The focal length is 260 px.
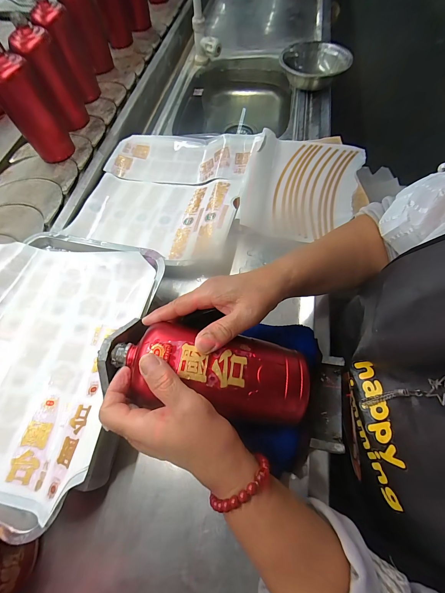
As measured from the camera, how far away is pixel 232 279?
256mm

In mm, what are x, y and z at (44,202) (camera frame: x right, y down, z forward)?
(-357, -189, 524)

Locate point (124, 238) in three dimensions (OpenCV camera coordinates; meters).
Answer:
(-0.180, -0.108, 0.481)

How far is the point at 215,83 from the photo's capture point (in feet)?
2.593

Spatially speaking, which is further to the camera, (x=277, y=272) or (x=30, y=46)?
(x=30, y=46)

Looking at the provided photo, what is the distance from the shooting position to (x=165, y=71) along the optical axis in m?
0.766

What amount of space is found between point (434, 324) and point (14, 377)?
0.461 metres

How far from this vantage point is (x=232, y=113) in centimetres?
79.4

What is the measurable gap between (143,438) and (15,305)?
0.325 meters

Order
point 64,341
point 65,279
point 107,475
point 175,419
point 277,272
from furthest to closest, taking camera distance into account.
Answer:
point 65,279 > point 64,341 > point 107,475 > point 277,272 > point 175,419

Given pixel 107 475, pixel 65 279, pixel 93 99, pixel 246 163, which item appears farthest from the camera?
pixel 93 99

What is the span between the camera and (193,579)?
271 mm

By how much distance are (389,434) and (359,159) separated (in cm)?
48.8

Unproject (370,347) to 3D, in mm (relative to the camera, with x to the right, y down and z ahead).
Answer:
(139, 48, 245)

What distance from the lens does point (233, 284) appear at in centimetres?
25.3

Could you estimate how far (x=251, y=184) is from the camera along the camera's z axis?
0.483m

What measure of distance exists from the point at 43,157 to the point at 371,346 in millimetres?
728

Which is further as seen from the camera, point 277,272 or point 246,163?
point 246,163

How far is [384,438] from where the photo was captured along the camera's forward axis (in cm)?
22.4

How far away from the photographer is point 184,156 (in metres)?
0.580

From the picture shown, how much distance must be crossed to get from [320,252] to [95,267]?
1.065 feet

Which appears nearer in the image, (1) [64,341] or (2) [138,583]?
(2) [138,583]
